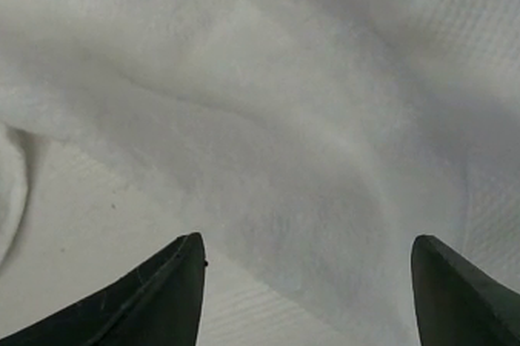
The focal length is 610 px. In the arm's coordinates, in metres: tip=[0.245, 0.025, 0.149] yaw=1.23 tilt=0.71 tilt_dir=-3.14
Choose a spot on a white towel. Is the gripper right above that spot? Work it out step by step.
White towel: at (285, 9)
Where the gripper would land: (392, 153)
Error right in the picture ≈ -0.050 m
Error up in the picture ≈ 0.065 m
Picture right, in the arm's axes = (cos(yaw), sin(yaw)) = (cos(1.23), sin(1.23)) = (0.334, 0.942)
Picture up, in the arm's axes = (-sin(yaw), cos(yaw)) = (-0.942, 0.334)
Move = error right × picture right + error up × picture up = -0.050 × (0.334, 0.942) + 0.065 × (-0.942, 0.334) = (-0.078, -0.025) m
New position = tip + move = (0.245, 0.025) + (-0.078, -0.025) = (0.167, 0.000) m
Distance to move = √((-0.078)² + (-0.025)²) = 0.082 m
Lined up (within 0.02 m)? 0.082 ≥ 0.02, so no
